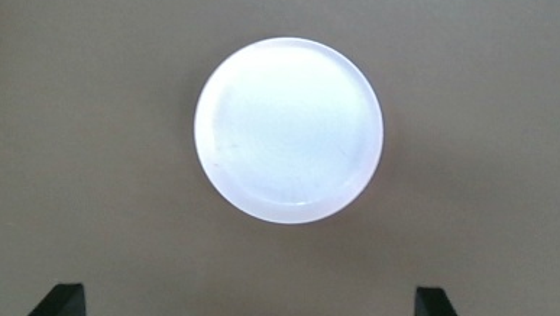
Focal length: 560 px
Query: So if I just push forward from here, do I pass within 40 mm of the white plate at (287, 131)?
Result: yep
